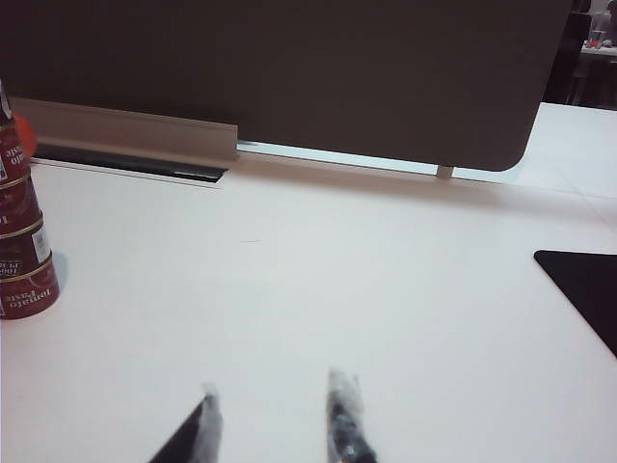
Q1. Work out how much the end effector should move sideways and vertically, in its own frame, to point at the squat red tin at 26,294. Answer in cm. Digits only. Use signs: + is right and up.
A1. -21.3, -13.4

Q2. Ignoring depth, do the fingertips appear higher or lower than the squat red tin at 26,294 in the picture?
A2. lower

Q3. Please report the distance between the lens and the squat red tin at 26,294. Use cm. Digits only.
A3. 33.3

